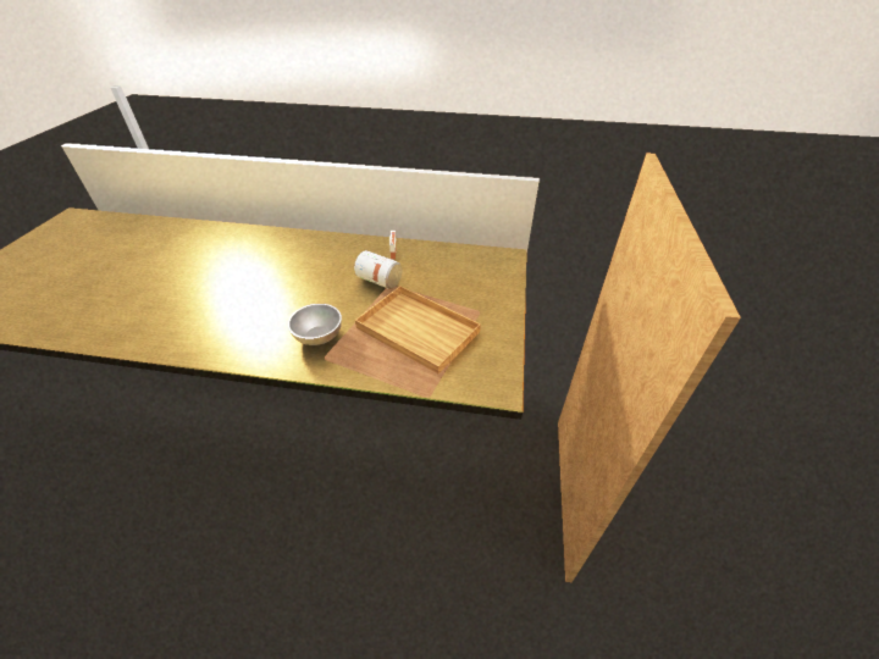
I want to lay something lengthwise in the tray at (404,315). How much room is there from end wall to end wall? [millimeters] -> 243 mm
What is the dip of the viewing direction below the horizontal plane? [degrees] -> 43 degrees
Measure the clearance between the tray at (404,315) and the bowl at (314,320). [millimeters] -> 32 mm
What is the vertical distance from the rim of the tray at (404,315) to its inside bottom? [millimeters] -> 23 mm
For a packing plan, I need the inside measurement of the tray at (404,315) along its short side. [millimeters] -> 163 mm
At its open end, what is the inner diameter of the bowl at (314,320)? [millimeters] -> 114 mm
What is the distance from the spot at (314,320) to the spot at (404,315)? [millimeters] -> 219 mm
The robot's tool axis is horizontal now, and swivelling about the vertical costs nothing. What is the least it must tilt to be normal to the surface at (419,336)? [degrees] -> 90 degrees
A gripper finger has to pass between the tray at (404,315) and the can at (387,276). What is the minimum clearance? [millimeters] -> 25 mm
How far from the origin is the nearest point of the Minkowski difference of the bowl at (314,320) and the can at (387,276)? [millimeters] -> 153 mm
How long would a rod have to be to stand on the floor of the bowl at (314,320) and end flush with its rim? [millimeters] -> 44 mm
